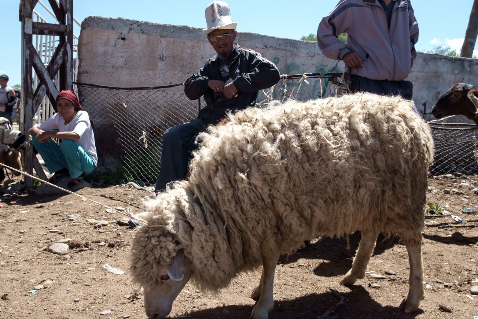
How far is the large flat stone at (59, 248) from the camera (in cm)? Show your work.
Endpoints: (48, 247), (69, 251)
True size ≈ 18.8 cm
Size in the image = √((69 − 48)² + (251 − 247)²) = 21 px
Focal length ≈ 400 px
Distance from the camera = focal length × true size / size in the image = 400 × 18.8 / 21 = 358.1 cm
